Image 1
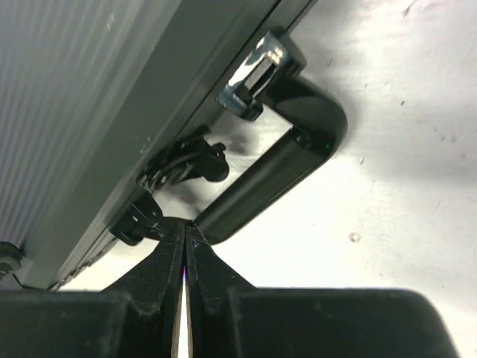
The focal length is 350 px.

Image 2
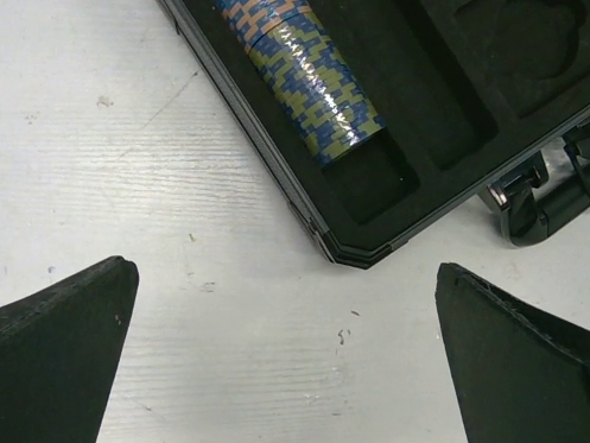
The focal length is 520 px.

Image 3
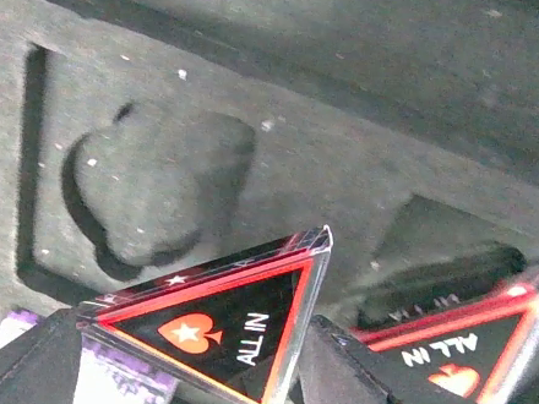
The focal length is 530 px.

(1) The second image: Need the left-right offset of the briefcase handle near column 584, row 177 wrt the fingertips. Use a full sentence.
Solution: To line the gripper up with the briefcase handle near column 584, row 177, it needs to move 17.1 cm right.
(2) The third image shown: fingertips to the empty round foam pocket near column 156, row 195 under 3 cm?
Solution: no
